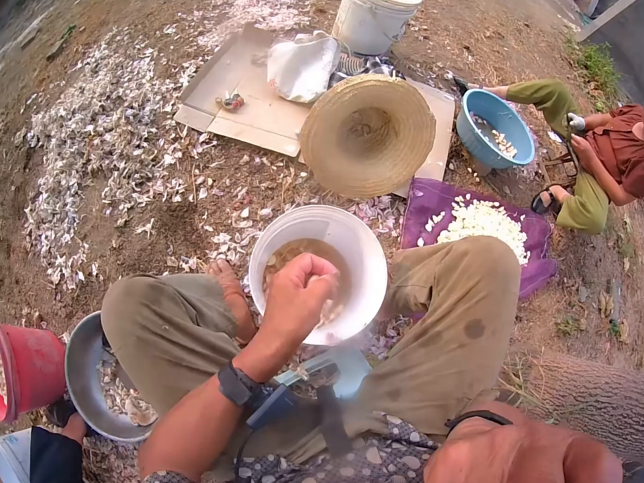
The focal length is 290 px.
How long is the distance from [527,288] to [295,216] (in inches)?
37.15

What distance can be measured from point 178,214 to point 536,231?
1446 millimetres

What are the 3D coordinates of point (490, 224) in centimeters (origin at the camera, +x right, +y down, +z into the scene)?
(64.6, -7.7, 96.1)

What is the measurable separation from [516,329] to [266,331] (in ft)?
3.467

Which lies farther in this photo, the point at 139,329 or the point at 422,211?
the point at 422,211

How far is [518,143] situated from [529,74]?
1291 millimetres

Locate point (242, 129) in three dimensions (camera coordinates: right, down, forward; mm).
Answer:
(-282, -393, 919)

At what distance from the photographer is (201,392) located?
0.267m

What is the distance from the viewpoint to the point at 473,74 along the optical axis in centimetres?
123.8

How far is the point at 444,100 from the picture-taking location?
105.0cm

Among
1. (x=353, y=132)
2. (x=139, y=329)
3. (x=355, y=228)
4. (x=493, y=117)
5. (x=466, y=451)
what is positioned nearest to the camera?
(x=466, y=451)

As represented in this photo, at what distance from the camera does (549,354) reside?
2.179 ft

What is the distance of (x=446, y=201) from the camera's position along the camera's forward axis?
958 mm

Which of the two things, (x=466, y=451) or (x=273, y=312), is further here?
(x=273, y=312)

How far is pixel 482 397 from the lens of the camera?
1.094 feet

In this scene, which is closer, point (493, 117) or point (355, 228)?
point (355, 228)

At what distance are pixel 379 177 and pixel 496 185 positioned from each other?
0.611 metres

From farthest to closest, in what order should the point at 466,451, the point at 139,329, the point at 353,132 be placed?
the point at 353,132 → the point at 139,329 → the point at 466,451

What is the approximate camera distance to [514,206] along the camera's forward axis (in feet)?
3.437

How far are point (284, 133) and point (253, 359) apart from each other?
2.712ft

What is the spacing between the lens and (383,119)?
0.846 meters

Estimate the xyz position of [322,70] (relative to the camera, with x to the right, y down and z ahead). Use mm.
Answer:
(-14, -625, 902)

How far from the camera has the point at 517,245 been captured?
37.97 inches
